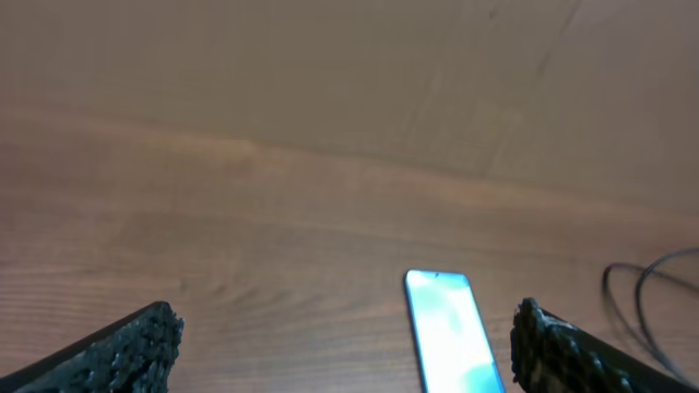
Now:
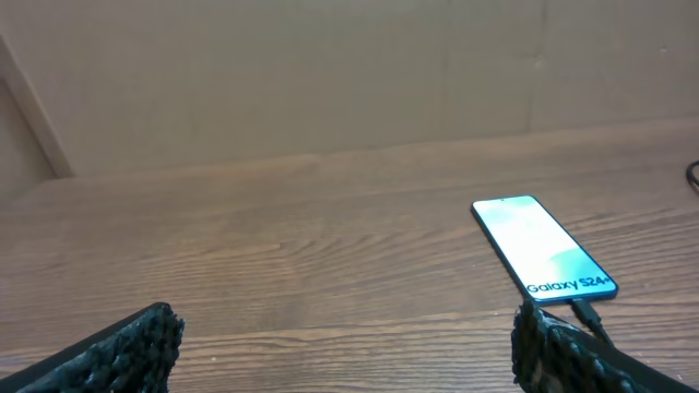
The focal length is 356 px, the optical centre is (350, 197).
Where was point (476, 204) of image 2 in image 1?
[410, 274]
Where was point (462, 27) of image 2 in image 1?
[453, 58]
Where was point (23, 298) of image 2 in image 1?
out of view
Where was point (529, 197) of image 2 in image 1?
[462, 276]
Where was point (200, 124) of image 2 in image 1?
[114, 72]
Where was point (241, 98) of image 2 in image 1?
[174, 57]
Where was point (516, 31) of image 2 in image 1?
[505, 79]
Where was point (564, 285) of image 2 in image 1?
out of view
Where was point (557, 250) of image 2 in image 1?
[473, 363]
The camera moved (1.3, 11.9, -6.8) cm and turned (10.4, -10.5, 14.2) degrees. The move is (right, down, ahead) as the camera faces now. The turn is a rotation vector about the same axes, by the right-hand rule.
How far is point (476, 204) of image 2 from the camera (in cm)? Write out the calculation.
Match in image 1: (410, 274)
Lens distortion: small
Corrected for the turn = (410, 274) rotated by (-10.4, 10.5, -14.2) degrees = (513, 323)
Shift in y = 323 − 204 = 119 px
Pixels from centre = 323 − 197 = 126 px
Depth = (focal length × move down − pixels from centre × move ahead) / shift = (356 × 11.9 − 126 × (-6.8)) / 119 = (4236.4 − (-856.8)) / 119 = 5093.2 / 119 = 42.8 cm
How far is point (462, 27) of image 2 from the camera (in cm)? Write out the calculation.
Match in image 1: (453, 58)
Lens distortion: small
Corrected for the turn = (453, 58) rotated by (-10.4, 10.5, -14.2) degrees = (489, 93)
Shift in y = 93 − 27 = 66 px
Pixels from centre = 93 − 197 = -104 px
Depth = (focal length × move down − pixels from centre × move ahead) / shift = (356 × 11.9 − (-104) × (-6.8)) / 66 = (4236.4 − 707.2) / 66 = 3529.2 / 66 = 53.5 cm
